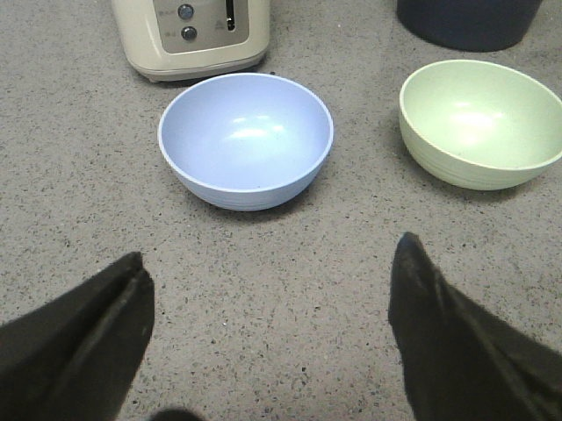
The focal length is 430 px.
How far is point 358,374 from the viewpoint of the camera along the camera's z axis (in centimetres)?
26.6

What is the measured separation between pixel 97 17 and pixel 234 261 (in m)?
0.392

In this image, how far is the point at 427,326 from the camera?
0.094 metres

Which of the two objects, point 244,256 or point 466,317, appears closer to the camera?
point 466,317

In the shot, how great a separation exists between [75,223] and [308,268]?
18.3cm

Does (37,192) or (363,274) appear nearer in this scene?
(363,274)

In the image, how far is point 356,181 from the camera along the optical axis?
368mm

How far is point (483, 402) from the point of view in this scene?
7.6cm

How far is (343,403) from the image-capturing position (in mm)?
255

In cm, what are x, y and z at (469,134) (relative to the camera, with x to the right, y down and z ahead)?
(17.3, -5.2, 40.1)

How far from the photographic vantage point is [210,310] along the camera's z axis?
0.953ft

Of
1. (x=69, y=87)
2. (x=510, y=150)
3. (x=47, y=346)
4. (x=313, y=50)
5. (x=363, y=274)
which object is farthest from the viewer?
(x=313, y=50)

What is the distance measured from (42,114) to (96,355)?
400 mm

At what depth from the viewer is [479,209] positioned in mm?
350

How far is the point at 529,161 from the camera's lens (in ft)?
1.160

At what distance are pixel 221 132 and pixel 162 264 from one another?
128mm

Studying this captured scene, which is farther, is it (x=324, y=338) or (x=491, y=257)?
(x=491, y=257)

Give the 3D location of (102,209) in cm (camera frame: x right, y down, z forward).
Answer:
(-14.2, 1.4, 34.3)

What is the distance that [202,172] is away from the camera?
1.161 ft

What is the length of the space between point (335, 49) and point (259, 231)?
0.267m

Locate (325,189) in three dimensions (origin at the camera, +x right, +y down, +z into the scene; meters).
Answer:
(0.037, -0.001, 0.361)

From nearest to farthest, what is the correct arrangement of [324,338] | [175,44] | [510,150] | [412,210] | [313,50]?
[324,338] → [412,210] → [510,150] → [175,44] → [313,50]

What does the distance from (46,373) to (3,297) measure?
0.274 metres
